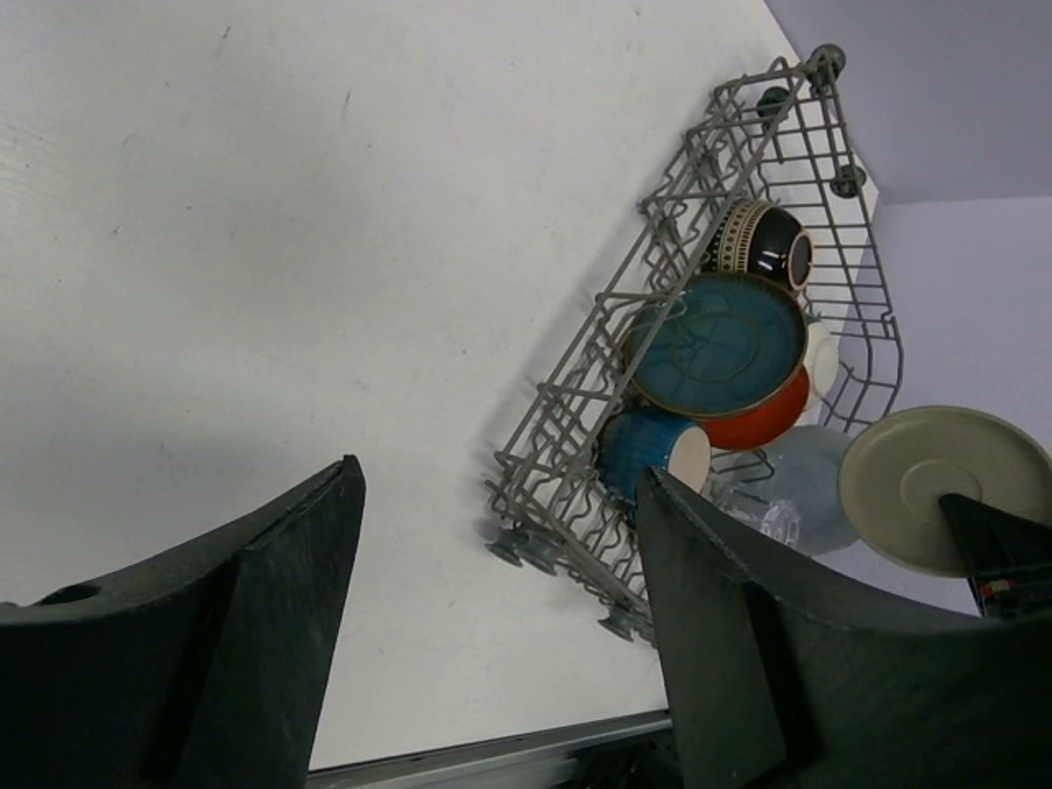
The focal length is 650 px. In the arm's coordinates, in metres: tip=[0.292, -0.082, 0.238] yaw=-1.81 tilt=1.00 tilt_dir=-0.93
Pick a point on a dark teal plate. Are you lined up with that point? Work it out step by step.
Dark teal plate: at (729, 346)
Going straight down, the gripper lands at: (183, 371)
Gap right in the picture ~ 0.373 m
Gap up in the picture ~ -0.004 m
Picture right, in the arm's axes = (cos(yaw), sin(yaw)) = (cos(-1.81), sin(-1.81)) = (-0.237, -0.972)
Picture up, in the arm's axes = (-sin(yaw), cos(yaw)) = (0.972, -0.237)
Move = gap right * picture right + gap up * picture up = 0.373 * (-0.237, -0.972) + (-0.004) * (0.972, -0.237) = (-0.092, -0.362) m
New position = tip + move = (0.292, -0.082) + (-0.092, -0.362) = (0.200, -0.444) m
Length of the move = sqrt((-0.092)**2 + (-0.362)**2) = 0.374 m
Lined up (within 0.02 m)? 0.374 >= 0.02, so no
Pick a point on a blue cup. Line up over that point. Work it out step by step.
Blue cup: at (641, 439)
Going straight down, the gripper lands at: (183, 371)
Gap right in the picture ~ 0.306 m
Gap up in the picture ~ -0.075 m
Picture right, in the arm's axes = (cos(yaw), sin(yaw)) = (cos(-1.81), sin(-1.81)) = (-0.237, -0.972)
Picture up, in the arm's axes = (-sin(yaw), cos(yaw)) = (0.972, -0.237)
Move = gap right * picture right + gap up * picture up = 0.306 * (-0.237, -0.972) + (-0.075) * (0.972, -0.237) = (-0.145, -0.280) m
New position = tip + move = (0.292, -0.082) + (-0.145, -0.280) = (0.147, -0.362) m
Length of the move = sqrt((-0.145)**2 + (-0.280)**2) = 0.315 m
Lined up already (within 0.02 m)? 0.315 >= 0.02, so no
